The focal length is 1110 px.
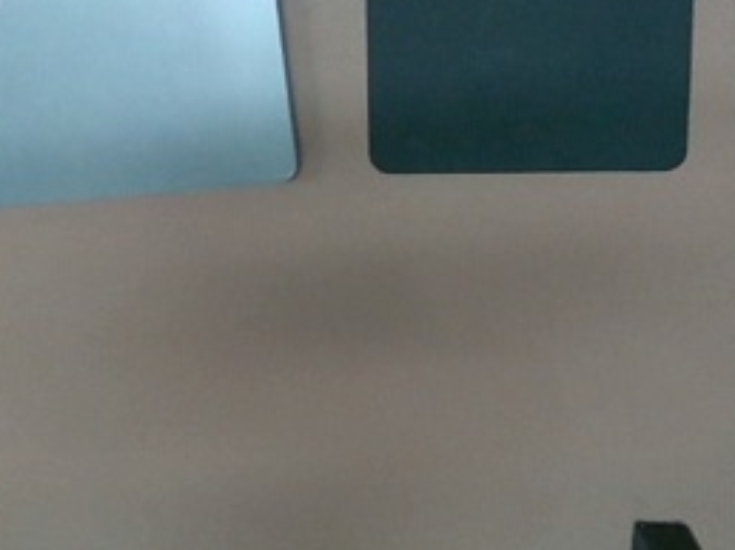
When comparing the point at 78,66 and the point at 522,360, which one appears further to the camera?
the point at 522,360

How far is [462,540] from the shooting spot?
0.650m

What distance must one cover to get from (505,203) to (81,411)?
0.263 m

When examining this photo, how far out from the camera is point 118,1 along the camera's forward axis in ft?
1.756

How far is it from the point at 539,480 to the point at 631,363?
0.085m

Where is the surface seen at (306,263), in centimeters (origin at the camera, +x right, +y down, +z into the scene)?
(-3.3, -0.7, 59.3)

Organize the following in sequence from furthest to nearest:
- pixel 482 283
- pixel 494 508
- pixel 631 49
pixel 494 508, pixel 482 283, pixel 631 49

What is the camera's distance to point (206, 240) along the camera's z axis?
0.590m

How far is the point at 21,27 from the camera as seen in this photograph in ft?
1.778

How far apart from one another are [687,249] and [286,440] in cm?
24.3

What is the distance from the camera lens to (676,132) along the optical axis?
559 millimetres

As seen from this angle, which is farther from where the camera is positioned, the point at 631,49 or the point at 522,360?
the point at 522,360

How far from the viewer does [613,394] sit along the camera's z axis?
614 millimetres

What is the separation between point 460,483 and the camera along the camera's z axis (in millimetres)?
637

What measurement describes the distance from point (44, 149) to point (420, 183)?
0.640 ft

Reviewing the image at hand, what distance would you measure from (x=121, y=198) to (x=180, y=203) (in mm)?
31

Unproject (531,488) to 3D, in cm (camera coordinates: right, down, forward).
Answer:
(9.2, 11.7, 63.7)

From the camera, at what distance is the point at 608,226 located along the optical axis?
580 mm

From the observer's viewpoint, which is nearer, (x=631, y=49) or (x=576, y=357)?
(x=631, y=49)

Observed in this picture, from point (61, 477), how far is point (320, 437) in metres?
0.150

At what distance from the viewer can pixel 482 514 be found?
2.112 ft

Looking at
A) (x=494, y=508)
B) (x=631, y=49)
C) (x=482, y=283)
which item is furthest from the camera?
(x=494, y=508)

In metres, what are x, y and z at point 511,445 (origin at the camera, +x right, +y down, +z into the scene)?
(0.080, 0.093, 0.628)
